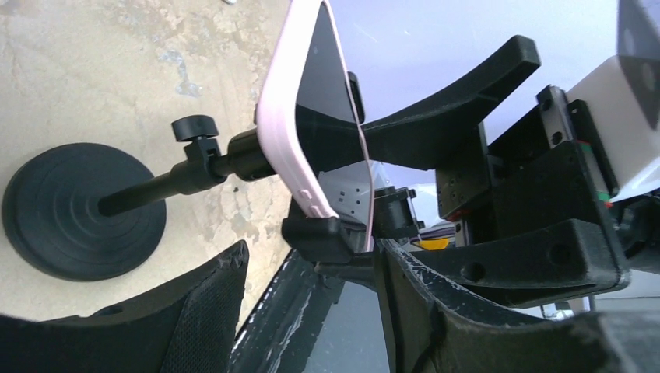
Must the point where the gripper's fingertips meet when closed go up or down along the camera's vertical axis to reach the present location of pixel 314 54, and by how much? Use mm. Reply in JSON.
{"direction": "up", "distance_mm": 76}

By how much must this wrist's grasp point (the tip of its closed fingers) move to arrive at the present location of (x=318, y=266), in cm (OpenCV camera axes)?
(-0.1, 1.4, 2.3)

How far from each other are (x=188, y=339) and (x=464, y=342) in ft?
0.22

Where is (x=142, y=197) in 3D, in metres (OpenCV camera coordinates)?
(-0.136, 0.006, 0.235)

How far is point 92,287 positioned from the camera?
26.1 centimetres

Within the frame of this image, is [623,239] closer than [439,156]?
Yes

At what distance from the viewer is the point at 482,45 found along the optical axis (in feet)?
2.04

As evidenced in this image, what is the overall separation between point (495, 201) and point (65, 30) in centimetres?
36.4

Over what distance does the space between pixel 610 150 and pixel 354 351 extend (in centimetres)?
50.2

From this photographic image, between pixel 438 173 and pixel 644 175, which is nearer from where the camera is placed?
pixel 644 175

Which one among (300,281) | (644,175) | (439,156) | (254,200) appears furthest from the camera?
(300,281)

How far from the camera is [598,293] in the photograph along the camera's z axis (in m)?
0.11

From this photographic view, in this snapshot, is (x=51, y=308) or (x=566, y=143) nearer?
(x=566, y=143)

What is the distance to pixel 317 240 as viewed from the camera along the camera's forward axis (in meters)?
0.13

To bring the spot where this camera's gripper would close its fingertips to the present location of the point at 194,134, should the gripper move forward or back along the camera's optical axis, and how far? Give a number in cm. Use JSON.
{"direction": "forward", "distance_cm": 4.7}

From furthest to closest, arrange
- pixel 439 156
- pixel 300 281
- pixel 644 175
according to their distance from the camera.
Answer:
pixel 300 281
pixel 439 156
pixel 644 175

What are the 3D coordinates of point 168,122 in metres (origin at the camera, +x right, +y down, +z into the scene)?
(-0.176, -0.071, 0.353)

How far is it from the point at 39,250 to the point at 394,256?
252 millimetres

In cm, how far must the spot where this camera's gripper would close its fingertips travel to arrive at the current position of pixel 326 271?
3.0

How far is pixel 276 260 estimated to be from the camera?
0.45m

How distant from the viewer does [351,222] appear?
0.623 feet

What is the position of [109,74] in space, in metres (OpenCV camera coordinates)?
(-0.211, -0.107, 0.309)

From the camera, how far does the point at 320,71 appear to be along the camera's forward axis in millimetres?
135

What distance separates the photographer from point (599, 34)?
55.8 cm

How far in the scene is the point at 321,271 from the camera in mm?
174

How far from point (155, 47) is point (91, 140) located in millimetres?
135

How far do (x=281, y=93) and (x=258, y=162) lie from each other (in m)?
0.09
